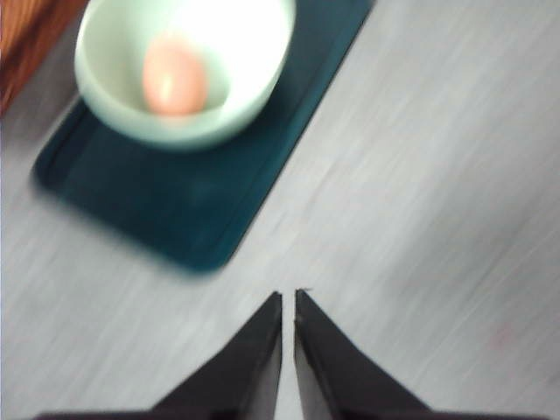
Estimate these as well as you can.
please estimate depth for point (210, 194)
No need to be exact.
About 11 inches
Distance between point (89, 358) and point (210, 194) please
No need to be exact.
About 5 inches
Find the distance between point (115, 143) and the camera. No need to be exact.
About 12 inches
Can you tell how far point (415, 188) is from the camera? No need to be exact.
About 11 inches
How far into the scene is point (89, 358), counting from the camera? No need to be exact.
About 10 inches
Which is at less depth: point (472, 357) or point (166, 172)?
Point (472, 357)
Is point (507, 185) less than 20 inches away from where the picture was taken?
Yep
Measure point (415, 188) to point (115, 143), straight line. No need to be exact.
About 9 inches
